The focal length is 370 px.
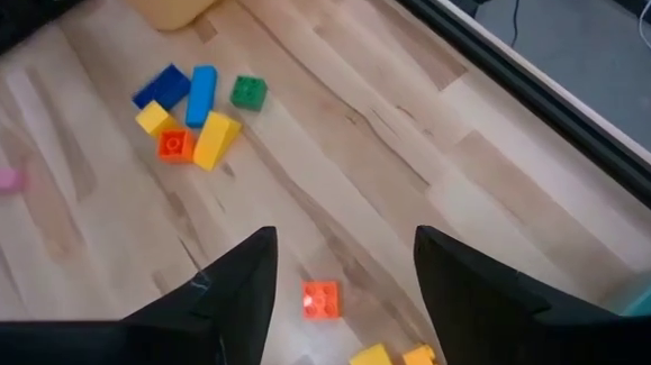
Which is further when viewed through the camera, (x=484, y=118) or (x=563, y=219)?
(x=484, y=118)

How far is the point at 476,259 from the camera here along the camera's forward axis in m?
0.083

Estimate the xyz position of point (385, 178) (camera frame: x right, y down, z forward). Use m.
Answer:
(0.059, -0.005, 0.369)

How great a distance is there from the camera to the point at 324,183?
37.7cm

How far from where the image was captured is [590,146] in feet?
1.112

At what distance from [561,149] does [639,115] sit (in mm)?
1167

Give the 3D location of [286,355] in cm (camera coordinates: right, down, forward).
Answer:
(-3.6, 15.7, 33.0)

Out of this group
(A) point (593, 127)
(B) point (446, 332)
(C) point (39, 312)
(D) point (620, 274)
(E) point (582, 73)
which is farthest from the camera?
(E) point (582, 73)

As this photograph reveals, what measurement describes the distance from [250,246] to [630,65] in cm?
162.1

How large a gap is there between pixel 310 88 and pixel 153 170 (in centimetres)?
20.1

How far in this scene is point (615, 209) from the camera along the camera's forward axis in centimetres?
32.8

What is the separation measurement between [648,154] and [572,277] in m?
0.138

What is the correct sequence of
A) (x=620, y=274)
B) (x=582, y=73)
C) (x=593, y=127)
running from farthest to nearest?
(x=582, y=73) > (x=593, y=127) > (x=620, y=274)

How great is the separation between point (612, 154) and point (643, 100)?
119.4 cm

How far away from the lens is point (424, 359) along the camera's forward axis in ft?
0.937

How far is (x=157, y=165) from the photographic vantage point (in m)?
0.412

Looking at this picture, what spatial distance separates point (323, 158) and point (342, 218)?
0.067 meters

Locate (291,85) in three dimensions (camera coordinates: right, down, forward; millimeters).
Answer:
(-39, -111, 419)

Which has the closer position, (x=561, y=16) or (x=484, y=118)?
(x=484, y=118)

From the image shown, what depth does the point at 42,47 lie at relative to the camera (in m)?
0.501

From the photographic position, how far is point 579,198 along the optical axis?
33.6 cm

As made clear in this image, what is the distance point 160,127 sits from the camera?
1.299 ft

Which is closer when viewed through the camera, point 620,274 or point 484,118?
point 620,274
